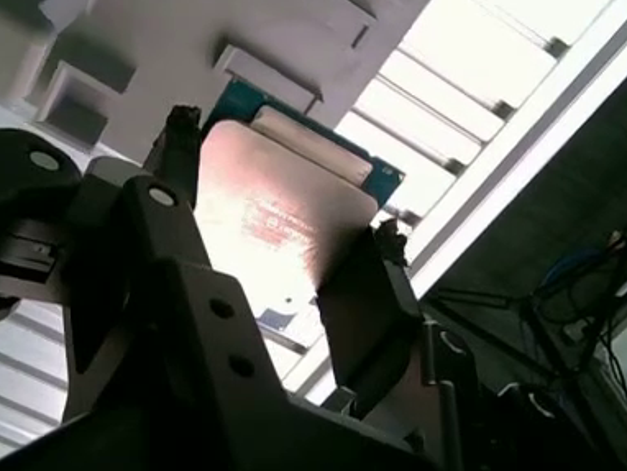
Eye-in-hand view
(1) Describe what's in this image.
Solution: A black two-fingered robot gripper is seen close up with a shiny metal-topped, green-edged chip-like part at its fingertips, above a pale fixture with bright white slats to one side and dark framing and cables on the right.
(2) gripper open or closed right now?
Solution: Partly open, around a part
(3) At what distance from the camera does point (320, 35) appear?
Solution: 334 millimeters
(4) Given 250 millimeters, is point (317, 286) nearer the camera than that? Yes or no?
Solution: yes
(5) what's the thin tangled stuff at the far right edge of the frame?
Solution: Those look like loose cables hanging by a dark frame.
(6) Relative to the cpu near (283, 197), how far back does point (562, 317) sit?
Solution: 1273 millimeters
